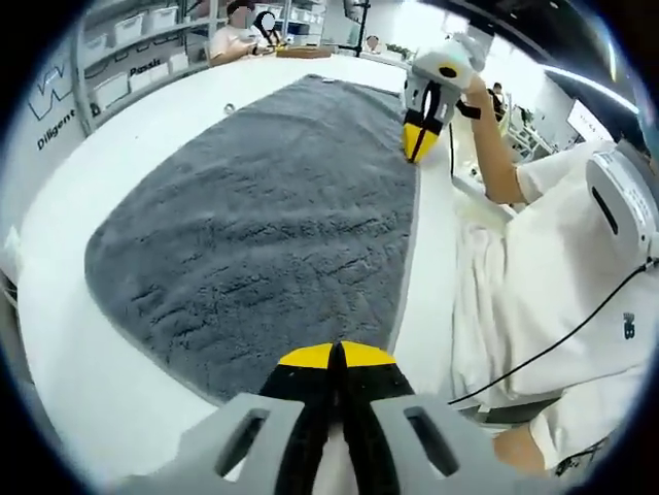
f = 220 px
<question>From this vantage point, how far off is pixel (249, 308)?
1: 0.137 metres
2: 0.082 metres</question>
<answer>1</answer>
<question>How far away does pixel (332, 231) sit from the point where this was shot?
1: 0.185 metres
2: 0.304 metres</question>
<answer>1</answer>
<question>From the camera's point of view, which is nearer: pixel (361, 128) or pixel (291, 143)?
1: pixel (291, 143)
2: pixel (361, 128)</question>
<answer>1</answer>
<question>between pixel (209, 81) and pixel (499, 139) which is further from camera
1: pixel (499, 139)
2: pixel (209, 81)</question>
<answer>2</answer>
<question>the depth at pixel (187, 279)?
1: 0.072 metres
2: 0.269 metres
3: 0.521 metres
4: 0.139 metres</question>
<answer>4</answer>
